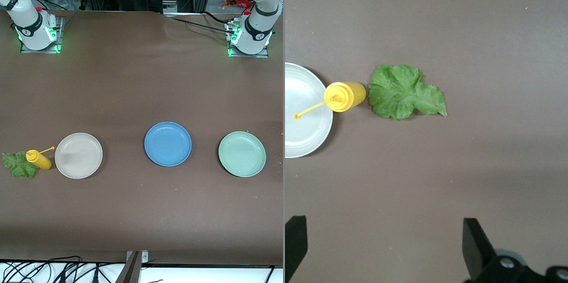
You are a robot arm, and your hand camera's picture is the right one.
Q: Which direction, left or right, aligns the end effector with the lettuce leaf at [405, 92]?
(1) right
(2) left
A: 1
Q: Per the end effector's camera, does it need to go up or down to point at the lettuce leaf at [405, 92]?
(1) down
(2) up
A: 2
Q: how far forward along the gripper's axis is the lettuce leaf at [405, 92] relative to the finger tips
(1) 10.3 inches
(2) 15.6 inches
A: 2
